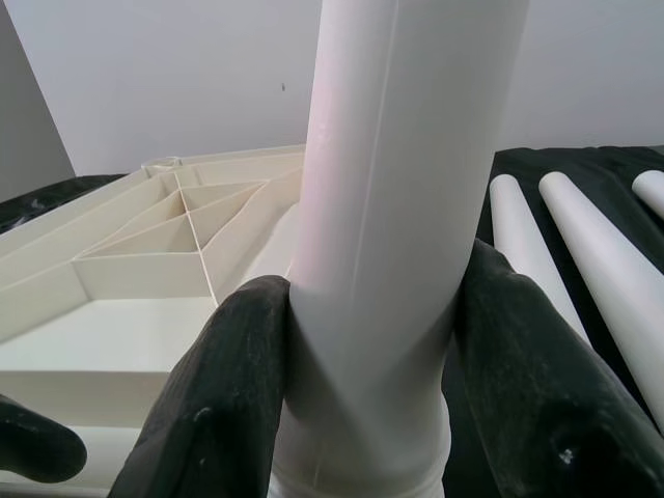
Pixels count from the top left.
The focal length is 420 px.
How far from the camera would you say the spot at pixel (317, 445) is?
a. 8.4 cm b. 18.0 cm c. 1.8 cm d. 3.9 cm
a
Report the depth value at the leg seen at (404, 208).
a. 7.0 cm b. 12.3 cm c. 21.8 cm
a
What's the straight distance from the leg seen at (404, 208) over to the spot at pixel (31, 470)?
a. 15.4 cm b. 9.2 cm
a
the camera and the spot at pixel (394, 215) more than 5 cm apart?
a. No b. Yes
b
What is the depth value of the spot at pixel (449, 229)?
a. 15.0 cm b. 7.2 cm c. 31.3 cm
b
What's the z-distance of the spot at pixel (655, 172) from the camera?
a. 99.0 cm b. 49.2 cm c. 34.6 cm d. 69.8 cm
c
Does the camera see the spot at pixel (31, 470) at a greater distance than the spot at pixel (361, 440)?
a. Yes b. No
a
